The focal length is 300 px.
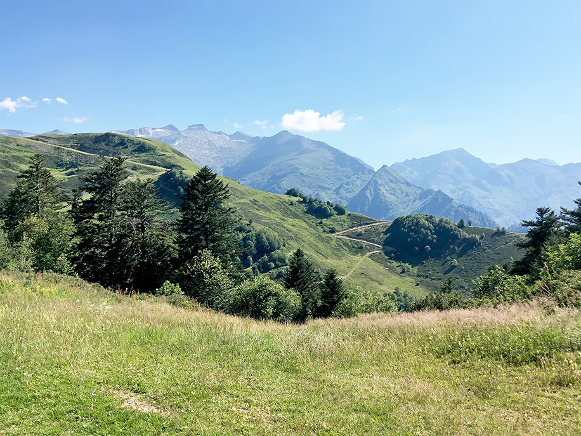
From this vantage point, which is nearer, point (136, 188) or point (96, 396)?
point (96, 396)

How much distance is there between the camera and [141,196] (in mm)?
38528

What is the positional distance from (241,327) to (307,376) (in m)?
3.52

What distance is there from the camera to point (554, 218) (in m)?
49.9

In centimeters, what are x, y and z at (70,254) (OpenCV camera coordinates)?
(-2943, 483, 3863)

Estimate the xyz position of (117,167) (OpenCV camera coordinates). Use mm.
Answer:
(-23544, -6760, 39286)

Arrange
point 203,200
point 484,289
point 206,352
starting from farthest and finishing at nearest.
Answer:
point 484,289
point 203,200
point 206,352

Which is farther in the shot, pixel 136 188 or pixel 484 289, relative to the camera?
pixel 484 289

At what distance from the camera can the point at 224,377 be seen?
22.4ft

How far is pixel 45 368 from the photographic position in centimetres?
638

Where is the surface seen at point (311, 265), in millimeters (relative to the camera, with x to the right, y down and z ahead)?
(4505, 10745, 66903)

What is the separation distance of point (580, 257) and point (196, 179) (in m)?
39.5

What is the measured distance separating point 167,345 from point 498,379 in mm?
8020

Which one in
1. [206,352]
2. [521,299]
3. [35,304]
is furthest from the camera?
[521,299]

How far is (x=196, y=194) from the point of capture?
39316 millimetres

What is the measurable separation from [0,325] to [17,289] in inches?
212

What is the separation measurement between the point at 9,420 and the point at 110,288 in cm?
1473

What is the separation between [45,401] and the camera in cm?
548

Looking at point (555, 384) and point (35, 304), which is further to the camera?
point (35, 304)

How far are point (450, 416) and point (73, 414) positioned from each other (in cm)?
677

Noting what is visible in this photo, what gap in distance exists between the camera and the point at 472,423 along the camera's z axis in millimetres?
5151

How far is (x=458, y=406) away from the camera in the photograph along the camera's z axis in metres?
5.76

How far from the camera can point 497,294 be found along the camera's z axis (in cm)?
3198
